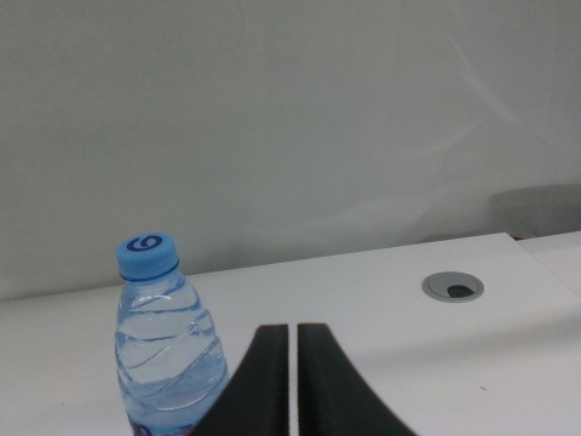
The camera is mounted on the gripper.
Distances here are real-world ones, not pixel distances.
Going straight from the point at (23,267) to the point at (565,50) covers 633 millimetres.
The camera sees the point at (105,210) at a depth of 576 millimetres.
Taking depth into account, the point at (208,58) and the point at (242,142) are 92 millimetres apart.
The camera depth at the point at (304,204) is 619 millimetres.
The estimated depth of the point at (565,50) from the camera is 611 millimetres.
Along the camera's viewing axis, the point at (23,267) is 582 millimetres out.
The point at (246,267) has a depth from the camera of 638 millimetres.
